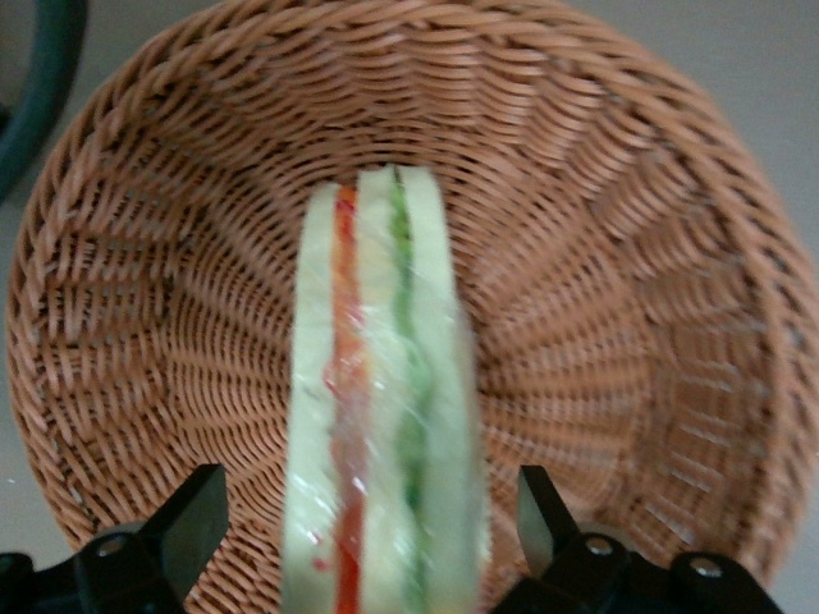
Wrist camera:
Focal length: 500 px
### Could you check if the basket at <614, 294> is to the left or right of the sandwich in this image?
Right

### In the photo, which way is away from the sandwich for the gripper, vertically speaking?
Down

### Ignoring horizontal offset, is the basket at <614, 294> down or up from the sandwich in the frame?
Up

